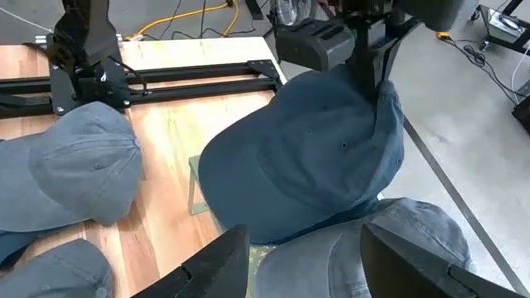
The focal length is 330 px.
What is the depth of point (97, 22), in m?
0.461
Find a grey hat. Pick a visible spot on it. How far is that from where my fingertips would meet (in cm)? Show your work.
Where the fingertips would meet: at (310, 236), depth ≈ 10.9 cm
Grey hat: at (51, 179), depth ≈ 44.5 cm
Forward = object depth - fingertip depth = 44.5 - 10.9 = 33.6 cm
Right of the fingertips ≈ -32.6 cm
Down from the fingertips ≈ -2.0 cm
Distance = √(forward² + right² + down²) = √(33.6² + (-32.6)² + (-2.0)²) = 46.9 cm
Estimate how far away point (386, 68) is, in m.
0.310
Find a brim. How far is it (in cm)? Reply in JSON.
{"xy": [7, 201], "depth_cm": 42.7}
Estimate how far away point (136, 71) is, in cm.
65.1
